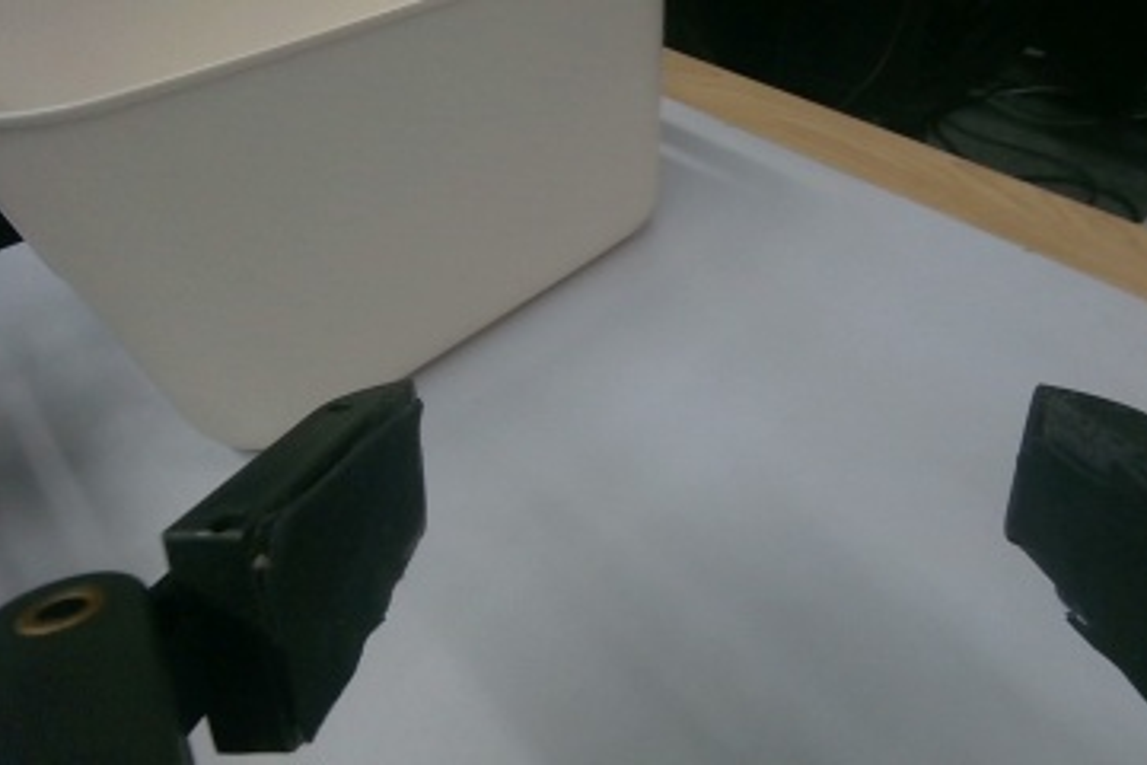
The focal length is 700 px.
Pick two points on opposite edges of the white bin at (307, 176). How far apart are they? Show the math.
True size ≈ 23.6 cm
Edges: (17, 223), (638, 223)
Size in pixels = 638 - 17 = 621 px
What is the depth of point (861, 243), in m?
0.362
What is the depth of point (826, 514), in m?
0.257
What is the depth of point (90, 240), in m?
0.186
